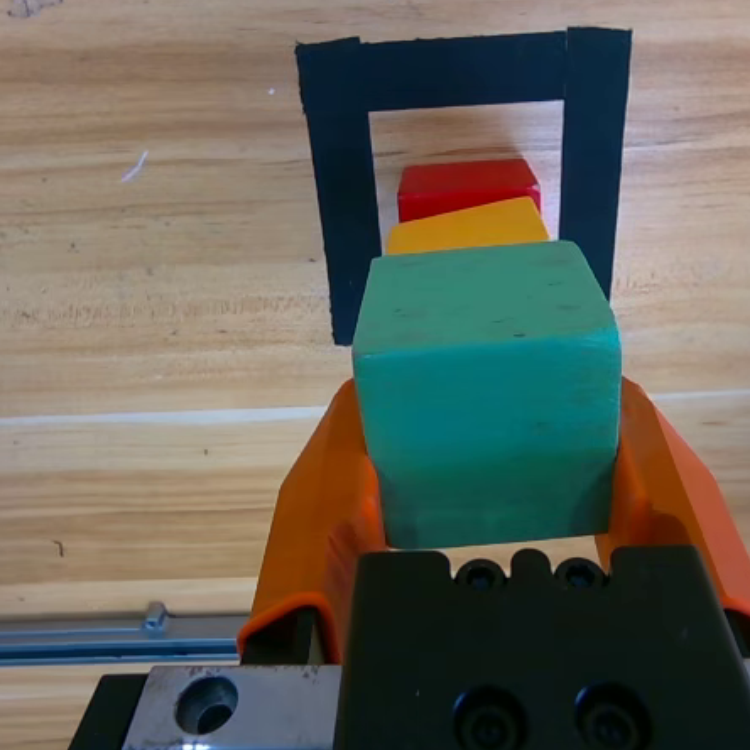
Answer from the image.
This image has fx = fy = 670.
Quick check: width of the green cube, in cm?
4.2 cm
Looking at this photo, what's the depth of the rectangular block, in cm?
18.9 cm
